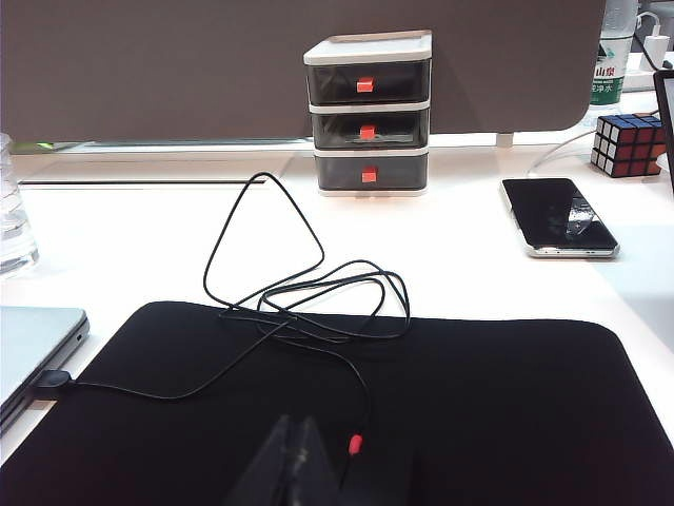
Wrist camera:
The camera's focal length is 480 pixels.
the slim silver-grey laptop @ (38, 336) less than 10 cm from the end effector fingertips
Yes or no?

no

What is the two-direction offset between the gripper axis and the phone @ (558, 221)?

0.203 m right / 0.130 m down

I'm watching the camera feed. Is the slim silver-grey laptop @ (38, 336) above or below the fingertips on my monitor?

above

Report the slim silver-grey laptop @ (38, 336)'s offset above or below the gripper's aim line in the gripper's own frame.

0.146 m down

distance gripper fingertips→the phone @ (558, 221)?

0.417 m

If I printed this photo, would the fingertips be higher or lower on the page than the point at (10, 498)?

higher

